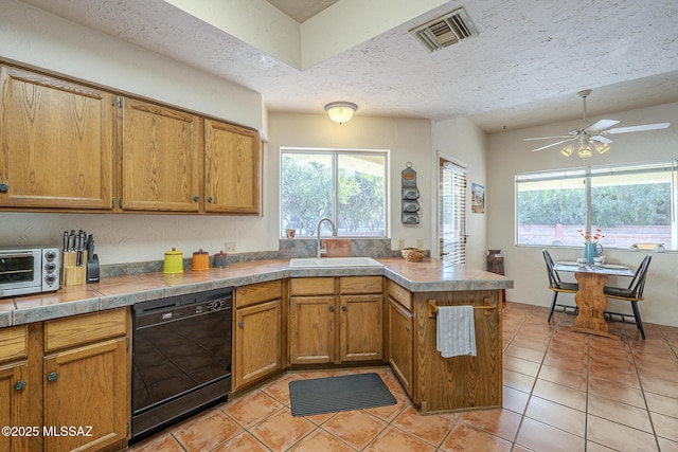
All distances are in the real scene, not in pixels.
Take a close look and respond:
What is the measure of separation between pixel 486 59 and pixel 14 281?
3.08 meters

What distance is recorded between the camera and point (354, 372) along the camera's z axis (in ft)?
8.40

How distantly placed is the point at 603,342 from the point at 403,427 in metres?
2.81

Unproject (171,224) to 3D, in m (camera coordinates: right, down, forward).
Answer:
(-1.35, -0.01, 2.44)

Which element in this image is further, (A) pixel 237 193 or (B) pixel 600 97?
(B) pixel 600 97

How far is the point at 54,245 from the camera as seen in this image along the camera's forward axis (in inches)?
74.8

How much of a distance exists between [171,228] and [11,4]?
149 centimetres

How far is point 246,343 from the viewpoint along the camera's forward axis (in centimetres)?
221

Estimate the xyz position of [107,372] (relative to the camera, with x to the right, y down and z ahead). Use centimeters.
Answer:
(-120, 76, 158)

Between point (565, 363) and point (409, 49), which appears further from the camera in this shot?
point (565, 363)

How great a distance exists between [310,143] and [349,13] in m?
1.34

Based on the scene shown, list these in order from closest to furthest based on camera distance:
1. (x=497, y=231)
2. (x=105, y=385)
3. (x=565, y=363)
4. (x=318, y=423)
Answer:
(x=105, y=385) → (x=318, y=423) → (x=565, y=363) → (x=497, y=231)

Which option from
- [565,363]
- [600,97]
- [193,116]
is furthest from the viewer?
[600,97]

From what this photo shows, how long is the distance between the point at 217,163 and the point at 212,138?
0.20m

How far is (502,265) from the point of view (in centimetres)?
491

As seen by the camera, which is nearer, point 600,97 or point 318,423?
point 318,423

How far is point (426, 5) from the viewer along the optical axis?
1671mm

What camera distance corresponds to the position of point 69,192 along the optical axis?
1719mm

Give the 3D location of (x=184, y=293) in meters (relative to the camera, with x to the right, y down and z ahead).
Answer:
(-0.93, 0.41, 1.85)

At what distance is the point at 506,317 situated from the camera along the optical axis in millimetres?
4145

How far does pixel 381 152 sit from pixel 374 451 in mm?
2689

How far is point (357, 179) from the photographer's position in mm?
3324

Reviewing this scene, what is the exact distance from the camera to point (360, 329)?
2578mm
